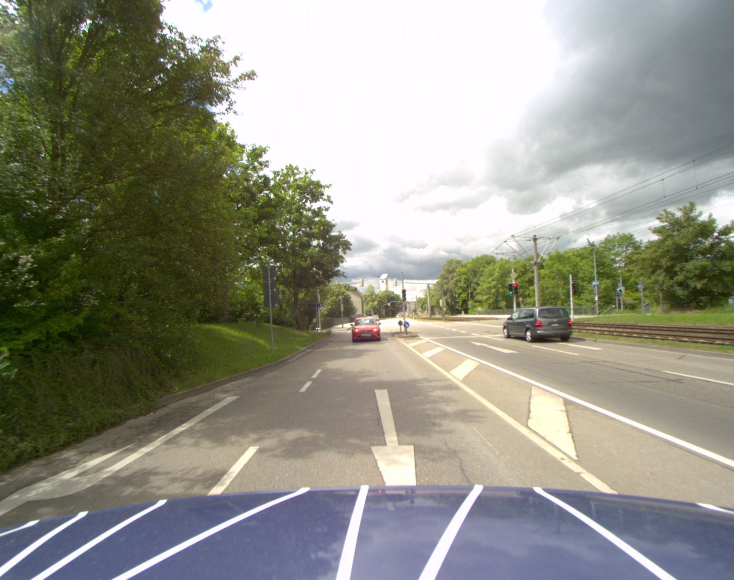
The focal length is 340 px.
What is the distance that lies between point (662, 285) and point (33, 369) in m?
40.0

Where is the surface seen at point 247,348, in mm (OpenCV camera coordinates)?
(-5333, 2637, 14782)

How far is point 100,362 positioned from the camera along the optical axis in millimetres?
5632

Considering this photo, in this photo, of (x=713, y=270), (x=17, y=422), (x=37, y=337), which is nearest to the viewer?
(x=17, y=422)

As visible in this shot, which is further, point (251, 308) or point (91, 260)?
point (251, 308)

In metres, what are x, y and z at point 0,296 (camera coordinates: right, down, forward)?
(-4.74, 0.09, 4.33)

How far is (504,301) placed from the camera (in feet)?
254

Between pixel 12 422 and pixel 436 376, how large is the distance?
7712 millimetres

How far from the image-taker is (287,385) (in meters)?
8.31

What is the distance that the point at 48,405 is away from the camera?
14.9ft

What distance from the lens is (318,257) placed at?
23.3 meters

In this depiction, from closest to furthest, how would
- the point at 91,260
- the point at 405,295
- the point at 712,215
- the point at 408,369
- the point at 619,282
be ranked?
the point at 91,260
the point at 408,369
the point at 405,295
the point at 712,215
the point at 619,282

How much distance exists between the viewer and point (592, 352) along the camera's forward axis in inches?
474

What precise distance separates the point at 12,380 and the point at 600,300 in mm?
51199

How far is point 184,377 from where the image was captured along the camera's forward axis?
26.9ft

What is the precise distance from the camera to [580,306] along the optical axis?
150 feet

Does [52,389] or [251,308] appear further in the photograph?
[251,308]

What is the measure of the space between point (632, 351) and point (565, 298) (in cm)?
4250

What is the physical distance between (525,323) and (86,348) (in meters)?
15.9

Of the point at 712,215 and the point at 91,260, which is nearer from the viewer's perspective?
the point at 91,260

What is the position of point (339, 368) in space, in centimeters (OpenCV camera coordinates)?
(-87, 255, 1067)

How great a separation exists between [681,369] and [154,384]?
1244 centimetres

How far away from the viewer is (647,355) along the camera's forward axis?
10.8 m
